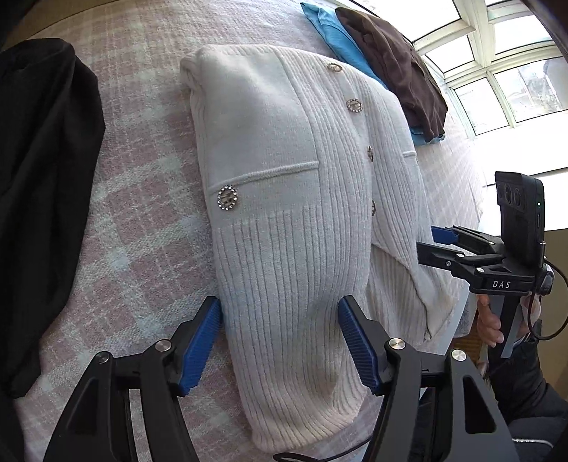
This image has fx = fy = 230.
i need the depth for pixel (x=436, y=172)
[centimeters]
29.9 centimeters.
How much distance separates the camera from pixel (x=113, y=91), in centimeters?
8.4 centimeters.
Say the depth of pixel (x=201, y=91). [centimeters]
10.4 centimeters.
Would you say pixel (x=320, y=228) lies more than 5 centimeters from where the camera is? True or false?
True.
